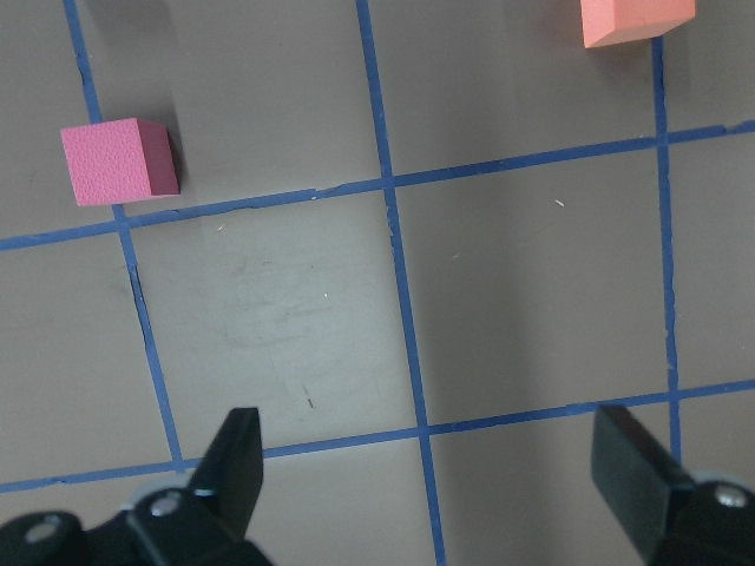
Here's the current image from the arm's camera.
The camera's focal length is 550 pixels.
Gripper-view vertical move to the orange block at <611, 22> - up
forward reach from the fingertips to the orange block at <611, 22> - 282 mm
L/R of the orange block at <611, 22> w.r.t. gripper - right
